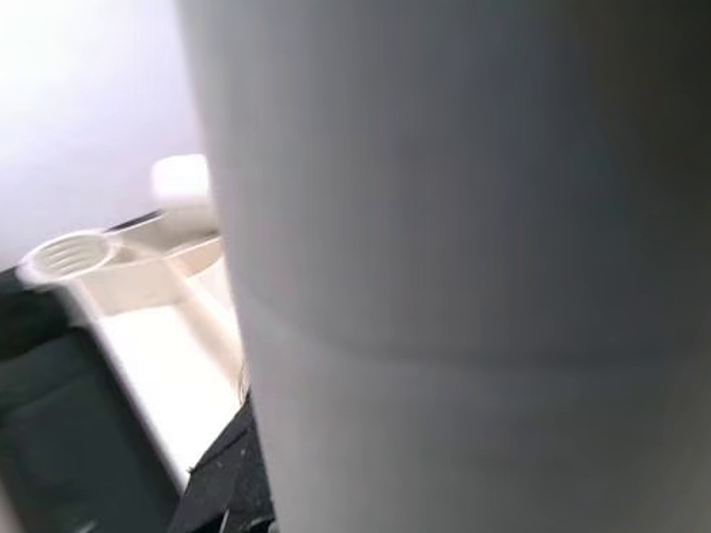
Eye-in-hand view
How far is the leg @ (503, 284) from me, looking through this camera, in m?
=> 0.05 m
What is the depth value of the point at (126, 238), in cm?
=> 45 cm
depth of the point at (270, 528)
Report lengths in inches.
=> 3 in
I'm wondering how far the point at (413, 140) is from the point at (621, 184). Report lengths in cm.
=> 2 cm
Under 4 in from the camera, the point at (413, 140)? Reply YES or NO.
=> YES
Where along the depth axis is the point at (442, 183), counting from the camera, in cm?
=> 5 cm
